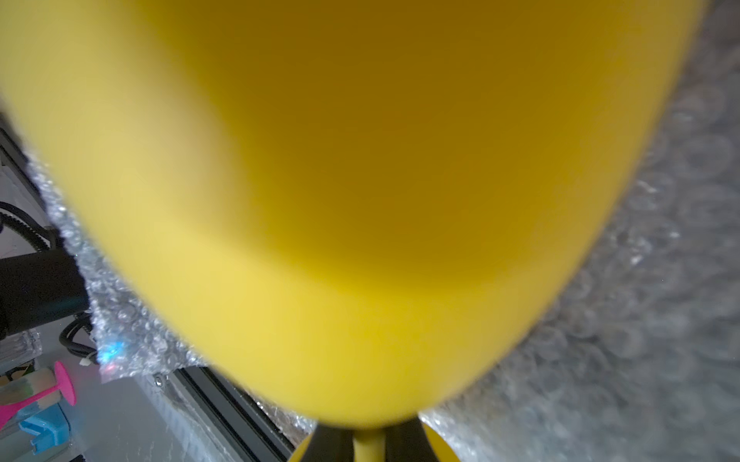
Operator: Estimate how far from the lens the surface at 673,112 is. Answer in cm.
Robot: 6.8 centimeters
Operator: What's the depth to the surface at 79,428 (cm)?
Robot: 45.0 centimeters
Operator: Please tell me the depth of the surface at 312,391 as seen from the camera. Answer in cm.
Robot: 7.5 centimeters
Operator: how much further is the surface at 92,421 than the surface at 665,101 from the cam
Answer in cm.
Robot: 33.4 centimeters
